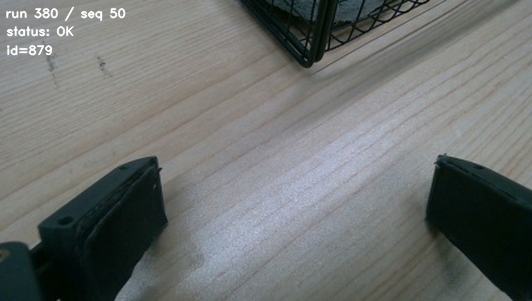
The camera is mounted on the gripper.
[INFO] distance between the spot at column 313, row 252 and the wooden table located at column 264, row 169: 3.4 centimeters
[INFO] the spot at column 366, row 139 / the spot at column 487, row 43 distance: 8.8 centimeters
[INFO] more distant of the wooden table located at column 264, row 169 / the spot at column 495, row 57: The spot at column 495, row 57
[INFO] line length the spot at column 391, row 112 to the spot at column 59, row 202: 13.5 centimeters
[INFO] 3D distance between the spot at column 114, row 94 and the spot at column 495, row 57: 17.9 centimeters
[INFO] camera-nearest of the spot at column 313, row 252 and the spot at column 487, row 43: The spot at column 313, row 252
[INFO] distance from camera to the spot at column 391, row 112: 11.6 centimeters
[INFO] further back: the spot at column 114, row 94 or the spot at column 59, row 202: The spot at column 114, row 94
